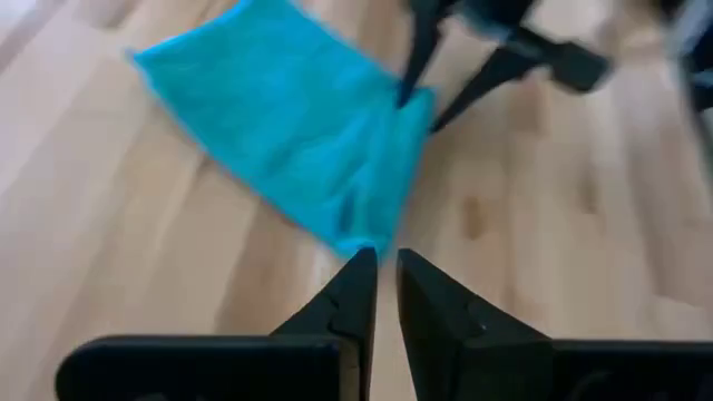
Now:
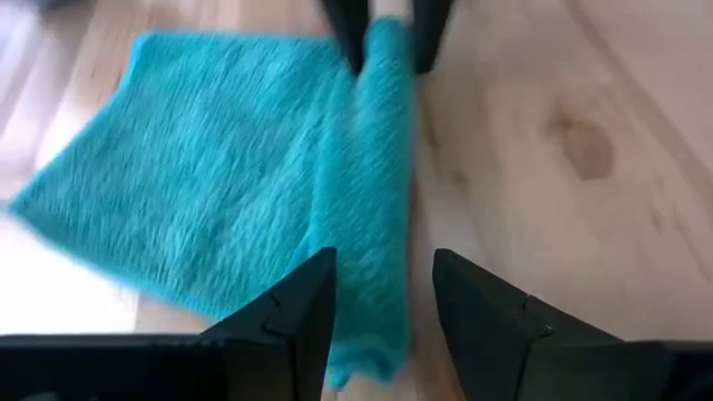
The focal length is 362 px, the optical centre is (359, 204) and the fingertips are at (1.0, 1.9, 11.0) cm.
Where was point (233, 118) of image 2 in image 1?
[315, 87]
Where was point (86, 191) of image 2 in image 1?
[196, 80]
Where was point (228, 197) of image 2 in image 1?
[297, 137]
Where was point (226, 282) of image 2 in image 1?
[292, 185]
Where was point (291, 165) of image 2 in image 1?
[345, 139]
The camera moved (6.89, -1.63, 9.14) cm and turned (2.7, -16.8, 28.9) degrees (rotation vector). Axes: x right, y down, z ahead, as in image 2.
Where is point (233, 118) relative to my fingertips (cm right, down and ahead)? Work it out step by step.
Same point in image 1: (315, 87)
Lens distortion: small
With the camera's turn undone = (315, 87) rotated by (-2.7, 16.8, -28.9) degrees = (371, 115)
Parallax in x = 371 - 233 = 138 px
Pixels from centre = 371 - 359 = 12 px
Depth = (focal length × move right - pixels from centre × move ahead) / parallax = (362 × 6.89 - 12 × 9.14) / 138 = (2494.18 - 109.68) / 138 = 2384.5 / 138 = 17.3 cm
Right of the camera = (x - centre x) × depth / focal length = (233 - 359) × 17.3 / 362 = -6.0 cm
Down from the camera = (y - centre y) × depth / focal length = (118 - 204) × 17.3 / 362 = -4.1 cm
Offset = (right, down, depth) - fingertips = (-6.0, -4.1, 17.3) - (1.0, 1.9, 11.0) = (-7.0, -6.0, 6.3) cm
Is that point where the fingertips would close? no
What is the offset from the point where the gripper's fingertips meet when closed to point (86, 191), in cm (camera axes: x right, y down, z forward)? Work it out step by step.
Same point in image 1: (196, 80)
Lens distortion: small
With the camera's turn undone = (196, 80) rotated by (-2.7, 16.8, -28.9) degrees = (278, 168)
Parallax in x = 278 - 86 = 192 px
Pixels from centre = 278 - 359 = -81 px
Depth = (focal length × move right - pixels from centre × move ahead) / parallax = (362 × 6.89 - (-81) × 9.14) / 192 = (2494.18 - (-740.34)) / 192 = 3234.52 / 192 = 16.8 cm
Right of the camera ≈ -12.9 cm
Down from the camera ≈ -0.6 cm
Offset = (right, down, depth) - fingertips = (-12.9, -0.6, 16.8) - (1.0, 1.9, 11.0) = (-13.9, -2.5, 5.8) cm
Is that point where the fingertips would close? no
